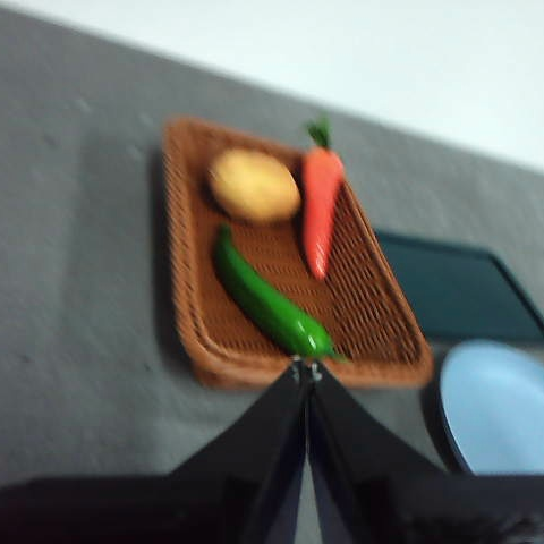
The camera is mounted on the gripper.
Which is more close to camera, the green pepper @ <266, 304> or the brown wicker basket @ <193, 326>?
The brown wicker basket, I think.

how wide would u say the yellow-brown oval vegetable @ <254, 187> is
I'd estimate 6.3 centimetres.

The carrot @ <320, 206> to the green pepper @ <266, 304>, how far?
Roughly 14.2 centimetres.

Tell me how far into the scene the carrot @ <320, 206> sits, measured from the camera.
48.7 centimetres or so.

